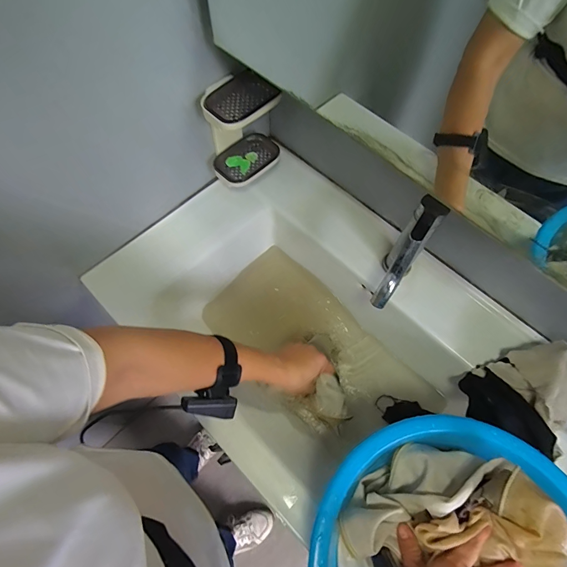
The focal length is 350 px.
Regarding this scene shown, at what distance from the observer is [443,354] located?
0.63 metres

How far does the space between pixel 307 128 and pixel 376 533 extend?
26.90 inches

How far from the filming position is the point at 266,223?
0.74m

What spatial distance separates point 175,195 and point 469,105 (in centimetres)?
56.6

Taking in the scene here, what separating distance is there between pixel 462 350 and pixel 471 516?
0.28 m

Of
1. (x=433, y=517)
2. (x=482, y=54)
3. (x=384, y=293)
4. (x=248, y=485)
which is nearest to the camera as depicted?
(x=433, y=517)

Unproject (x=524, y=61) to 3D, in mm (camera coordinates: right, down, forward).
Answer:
(452, -417, 652)

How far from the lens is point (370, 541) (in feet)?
1.25

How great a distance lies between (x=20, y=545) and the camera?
0.18 metres

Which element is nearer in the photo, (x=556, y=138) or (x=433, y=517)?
(x=433, y=517)

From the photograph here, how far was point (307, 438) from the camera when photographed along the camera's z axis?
0.64 m

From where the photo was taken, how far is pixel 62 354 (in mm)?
282

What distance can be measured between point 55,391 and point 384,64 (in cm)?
127.1

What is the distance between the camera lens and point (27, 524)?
0.18 meters

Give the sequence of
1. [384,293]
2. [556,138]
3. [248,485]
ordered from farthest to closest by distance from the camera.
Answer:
[248,485] > [556,138] > [384,293]

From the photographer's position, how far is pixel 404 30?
41.20 inches

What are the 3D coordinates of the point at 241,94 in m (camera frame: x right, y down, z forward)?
(-0.068, -0.309, 0.567)

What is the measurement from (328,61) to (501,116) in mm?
372

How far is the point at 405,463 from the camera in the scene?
441 millimetres

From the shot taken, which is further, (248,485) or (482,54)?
(248,485)

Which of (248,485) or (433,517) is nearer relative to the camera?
(433,517)

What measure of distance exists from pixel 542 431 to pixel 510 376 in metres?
0.08

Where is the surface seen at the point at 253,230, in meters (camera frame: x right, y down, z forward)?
(-0.062, -0.111, 0.729)
